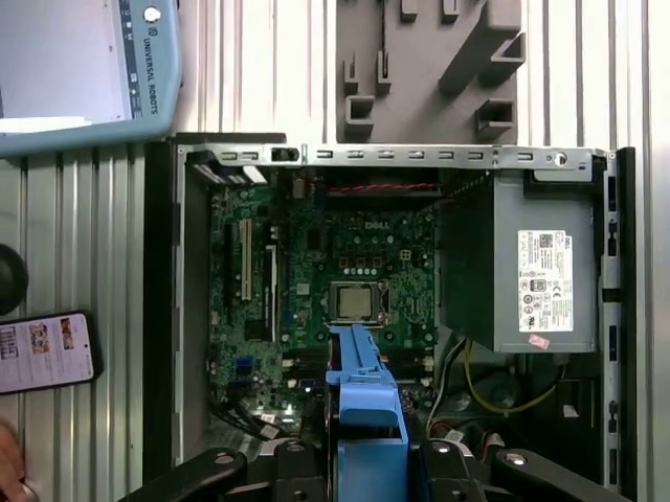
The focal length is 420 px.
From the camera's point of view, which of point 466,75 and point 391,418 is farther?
point 466,75

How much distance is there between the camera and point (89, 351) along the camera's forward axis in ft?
1.465

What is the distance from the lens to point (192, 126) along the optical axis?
1.525 ft

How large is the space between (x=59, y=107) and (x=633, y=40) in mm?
653

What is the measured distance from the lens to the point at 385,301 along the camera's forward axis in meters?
0.451

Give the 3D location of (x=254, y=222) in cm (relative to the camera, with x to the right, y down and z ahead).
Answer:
(-8.7, -3.6, 44.9)

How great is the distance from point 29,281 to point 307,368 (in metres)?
0.327

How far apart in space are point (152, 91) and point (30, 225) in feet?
0.681

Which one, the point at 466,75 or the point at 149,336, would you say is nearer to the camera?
the point at 149,336

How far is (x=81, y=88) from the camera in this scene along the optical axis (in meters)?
0.433

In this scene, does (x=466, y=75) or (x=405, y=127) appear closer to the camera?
(x=466, y=75)

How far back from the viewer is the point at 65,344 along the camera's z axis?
44.7 cm

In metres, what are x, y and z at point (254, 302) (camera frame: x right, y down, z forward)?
(-0.087, 0.051, 0.448)

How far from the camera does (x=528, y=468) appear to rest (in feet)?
0.330

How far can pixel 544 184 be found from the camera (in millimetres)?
305

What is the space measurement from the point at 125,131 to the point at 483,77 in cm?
39.4

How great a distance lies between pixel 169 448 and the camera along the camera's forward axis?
0.957 ft
